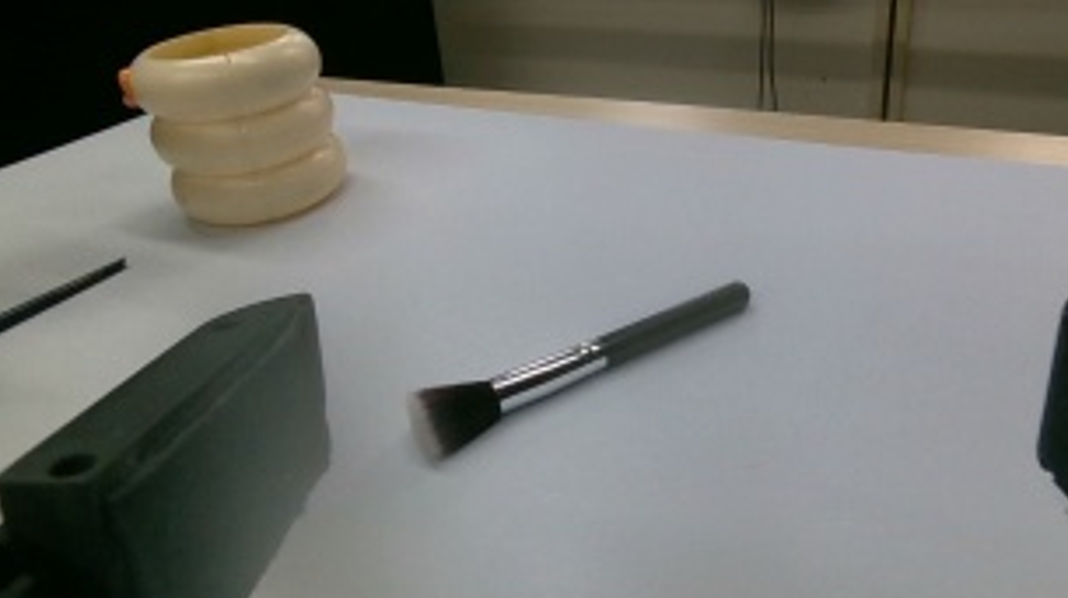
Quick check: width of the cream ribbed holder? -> roughly 98 millimetres
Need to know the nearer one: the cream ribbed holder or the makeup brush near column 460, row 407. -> the makeup brush
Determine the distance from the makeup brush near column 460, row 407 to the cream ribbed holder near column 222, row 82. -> roughly 249 millimetres
